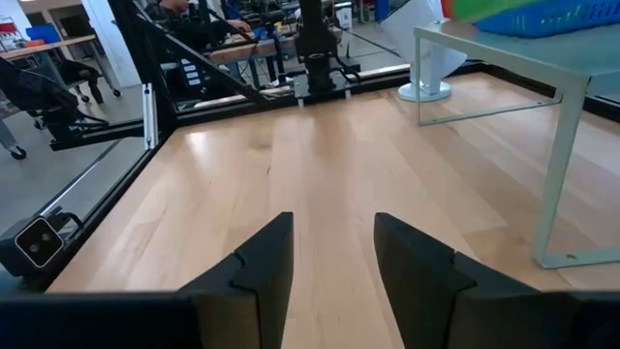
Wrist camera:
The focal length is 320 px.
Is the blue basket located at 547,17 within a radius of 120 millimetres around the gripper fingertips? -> No.
